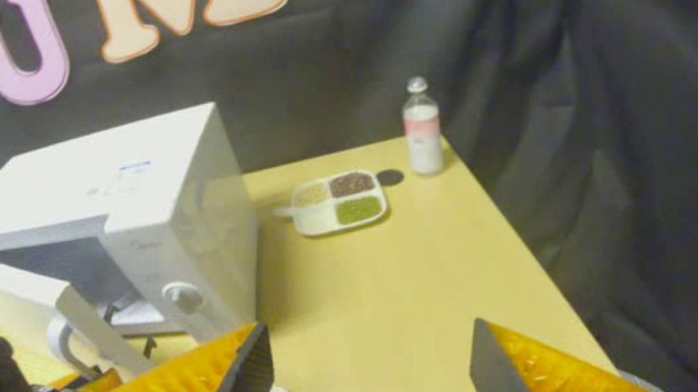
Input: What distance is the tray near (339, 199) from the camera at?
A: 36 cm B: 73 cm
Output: B
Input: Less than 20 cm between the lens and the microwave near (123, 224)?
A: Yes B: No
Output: B
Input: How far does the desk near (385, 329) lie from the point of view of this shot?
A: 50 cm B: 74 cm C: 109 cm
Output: A
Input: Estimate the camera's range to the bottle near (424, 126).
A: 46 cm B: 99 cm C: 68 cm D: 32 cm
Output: C
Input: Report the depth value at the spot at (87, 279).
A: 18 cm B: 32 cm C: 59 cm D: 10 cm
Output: C
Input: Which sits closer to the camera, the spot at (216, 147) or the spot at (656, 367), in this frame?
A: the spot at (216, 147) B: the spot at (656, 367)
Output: A
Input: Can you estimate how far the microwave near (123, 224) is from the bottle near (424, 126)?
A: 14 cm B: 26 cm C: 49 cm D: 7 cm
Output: C
